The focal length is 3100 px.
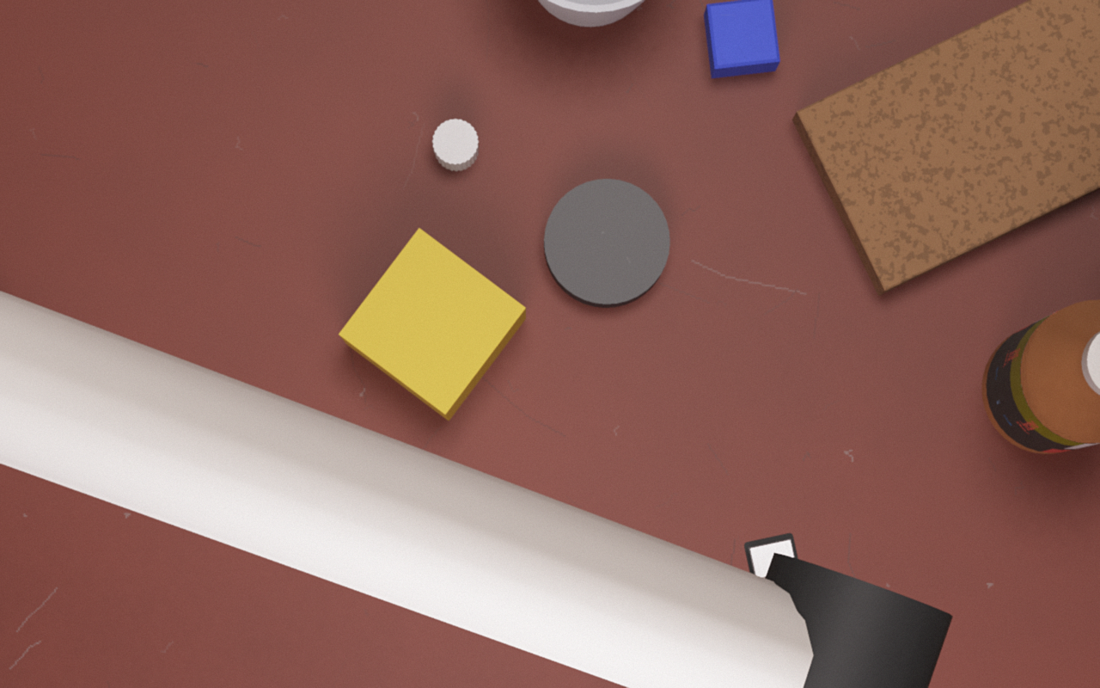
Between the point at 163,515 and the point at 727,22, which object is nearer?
the point at 163,515

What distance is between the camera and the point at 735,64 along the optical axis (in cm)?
141.2

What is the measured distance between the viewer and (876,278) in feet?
4.645

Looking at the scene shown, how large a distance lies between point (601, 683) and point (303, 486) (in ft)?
1.785

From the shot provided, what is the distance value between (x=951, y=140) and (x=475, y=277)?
22.8 cm

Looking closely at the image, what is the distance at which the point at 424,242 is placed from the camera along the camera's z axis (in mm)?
1376

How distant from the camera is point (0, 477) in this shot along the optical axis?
1.426 meters

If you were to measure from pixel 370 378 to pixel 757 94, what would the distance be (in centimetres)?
22.3

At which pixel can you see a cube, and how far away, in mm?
[741,38], 1413 mm

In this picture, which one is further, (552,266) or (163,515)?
(552,266)

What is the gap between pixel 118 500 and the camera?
89.7cm

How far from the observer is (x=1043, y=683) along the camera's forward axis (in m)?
1.422

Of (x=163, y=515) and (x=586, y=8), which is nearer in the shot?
(x=163, y=515)

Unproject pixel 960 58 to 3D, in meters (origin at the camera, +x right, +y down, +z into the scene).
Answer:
(0.187, -0.130, 1.415)

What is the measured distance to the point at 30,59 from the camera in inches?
56.71

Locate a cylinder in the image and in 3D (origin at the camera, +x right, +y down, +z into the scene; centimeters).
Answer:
(606, 242), at (2.6, -4.6, 141.5)

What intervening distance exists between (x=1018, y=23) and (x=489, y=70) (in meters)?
0.244

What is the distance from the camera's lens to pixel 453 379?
137.1 cm

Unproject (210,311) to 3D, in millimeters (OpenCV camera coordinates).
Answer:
(-157, -15, 1432)
